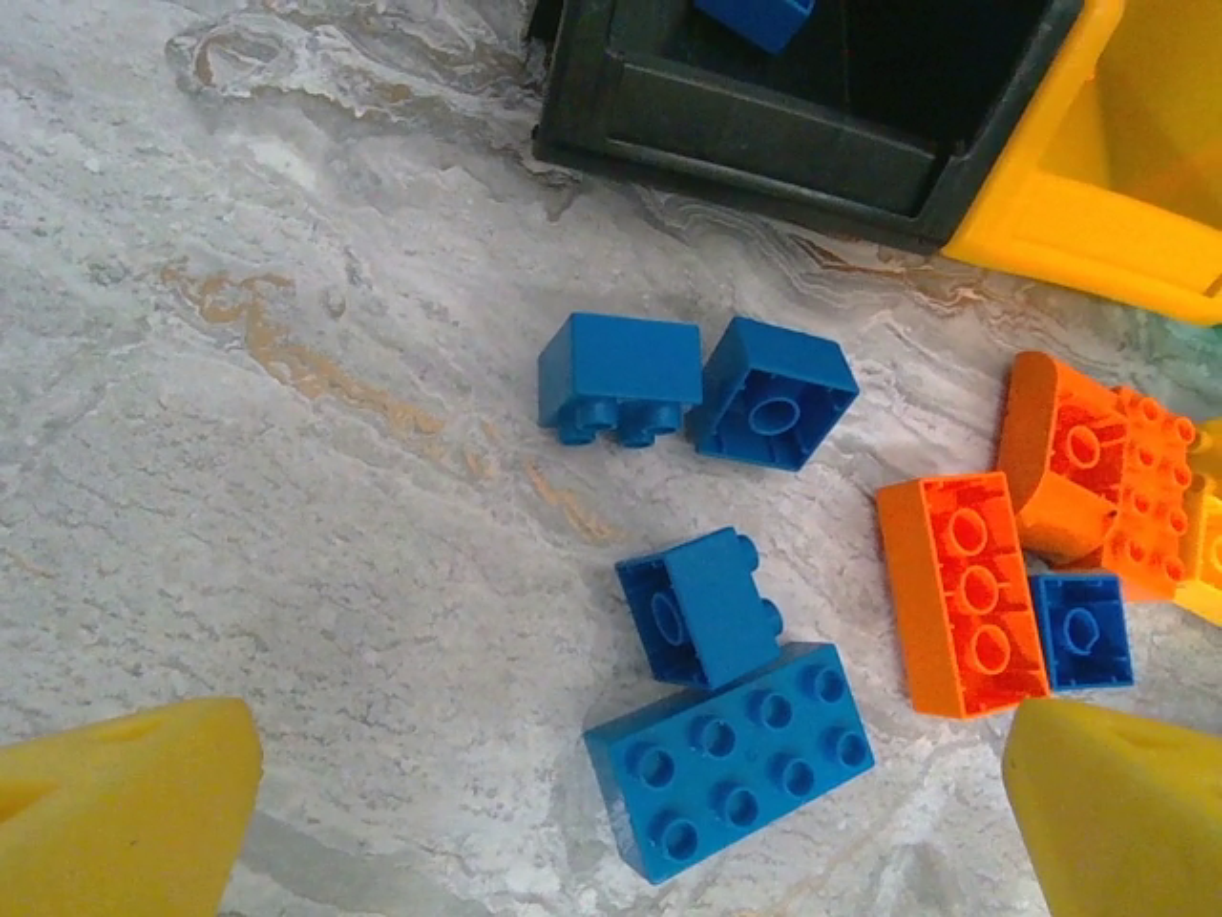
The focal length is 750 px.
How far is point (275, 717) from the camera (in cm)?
15.9
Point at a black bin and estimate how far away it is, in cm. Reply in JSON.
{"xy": [764, 134], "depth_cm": 18.6}
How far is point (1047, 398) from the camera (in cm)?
22.9
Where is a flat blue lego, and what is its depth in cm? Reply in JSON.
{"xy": [726, 759], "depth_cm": 17.1}
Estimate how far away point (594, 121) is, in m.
0.173
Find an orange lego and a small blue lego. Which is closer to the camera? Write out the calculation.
Orange lego: at (965, 593), depth: about 20.1 cm
Small blue lego: at (697, 608), depth: about 16.3 cm
Comparison: 16.3 < 20.1
Answer: small blue lego
